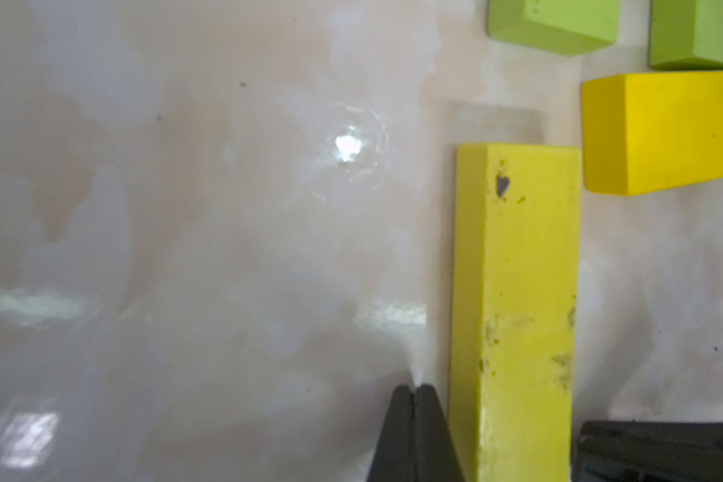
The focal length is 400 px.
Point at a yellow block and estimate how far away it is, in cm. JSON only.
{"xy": [519, 182], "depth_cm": 9.1}
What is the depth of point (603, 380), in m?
0.13
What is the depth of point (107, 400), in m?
0.07
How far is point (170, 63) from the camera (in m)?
0.07
